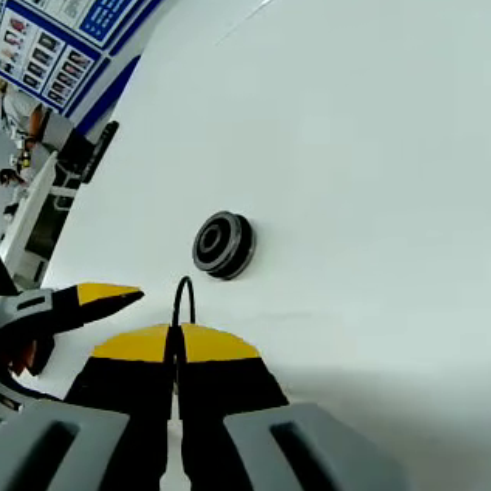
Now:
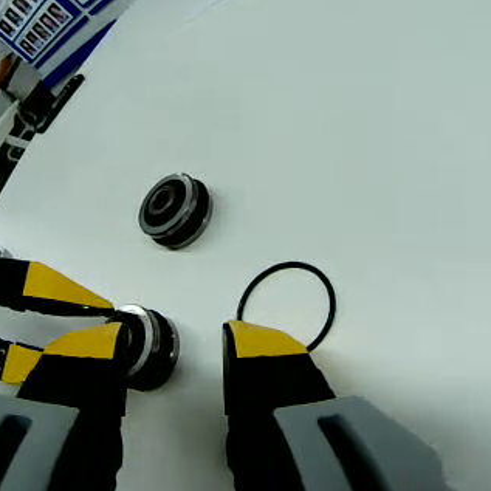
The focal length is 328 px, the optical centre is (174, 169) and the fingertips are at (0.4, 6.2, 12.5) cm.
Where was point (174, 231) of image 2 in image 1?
[225, 264]
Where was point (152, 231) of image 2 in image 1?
[206, 267]
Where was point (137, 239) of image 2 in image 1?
[193, 274]
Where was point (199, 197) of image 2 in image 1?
[242, 231]
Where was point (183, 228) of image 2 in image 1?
[233, 260]
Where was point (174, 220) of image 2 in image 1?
[224, 255]
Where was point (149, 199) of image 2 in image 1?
[199, 238]
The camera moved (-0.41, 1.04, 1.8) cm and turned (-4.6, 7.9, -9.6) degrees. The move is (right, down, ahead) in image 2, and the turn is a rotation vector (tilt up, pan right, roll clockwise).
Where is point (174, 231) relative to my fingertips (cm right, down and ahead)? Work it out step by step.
Match in image 1: (225, 264)
Lens distortion: small
With the camera's turn undone = (225, 264) rotated by (4.6, -7.9, 9.6) degrees = (165, 239)
Disparity in x = 165 − 174 = -9 px, too small to triangulate
Estimated depth ≈ 17.1 cm
Right of the camera = (x − centre x) × depth / focal length = (174 − 174) × 17.1 / 328 = 0.0 cm
Down from the camera = (y − centre y) × depth / focal length = (231 − 169) × 17.1 / 328 = 3.2 cm
From the fingertips = (right, down, depth) − fingertips = (0.0, 3.2, 17.1) − (0.4, 6.2, 12.5) = (-0.4, -3.0, 4.6) cm
Is that point where the fingertips would close? no
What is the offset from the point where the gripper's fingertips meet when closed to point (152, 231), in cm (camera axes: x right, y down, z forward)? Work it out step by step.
Match in image 1: (206, 267)
Lens distortion: small
With the camera's turn undone = (206, 267) rotated by (4.6, -7.9, 9.6) degrees = (146, 239)
Disparity in y = 239 − 231 = 8 px, too small to triangulate
Estimated depth ≈ 17.8 cm
Right of the camera = (x − centre x) × depth / focal length = (152 − 174) × 17.8 / 328 = -1.2 cm
Down from the camera = (y − centre y) × depth / focal length = (231 − 169) × 17.8 / 328 = 3.4 cm
From the fingertips = (right, down, depth) − fingertips = (-1.2, 3.4, 17.8) − (0.4, 6.2, 12.5) = (-1.6, -2.8, 5.3) cm
Is that point where the fingertips would close? no
